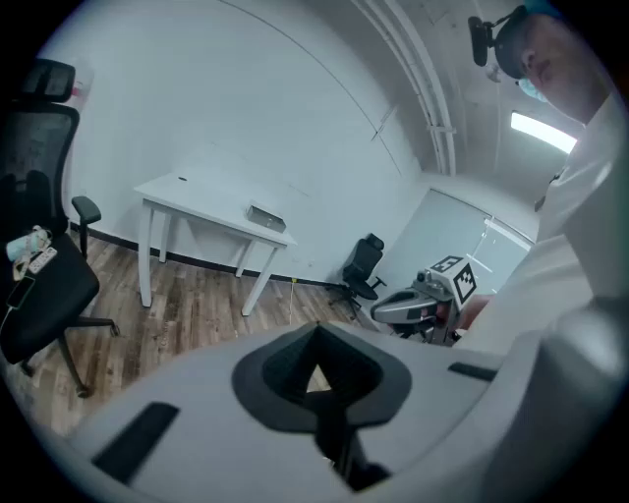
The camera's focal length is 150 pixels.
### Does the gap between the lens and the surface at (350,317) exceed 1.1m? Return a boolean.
true

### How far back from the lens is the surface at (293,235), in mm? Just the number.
1472

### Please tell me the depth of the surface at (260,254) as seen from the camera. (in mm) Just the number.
1416

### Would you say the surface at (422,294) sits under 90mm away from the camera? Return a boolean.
false

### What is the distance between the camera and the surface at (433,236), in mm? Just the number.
1759

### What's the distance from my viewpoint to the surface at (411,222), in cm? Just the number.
201.6

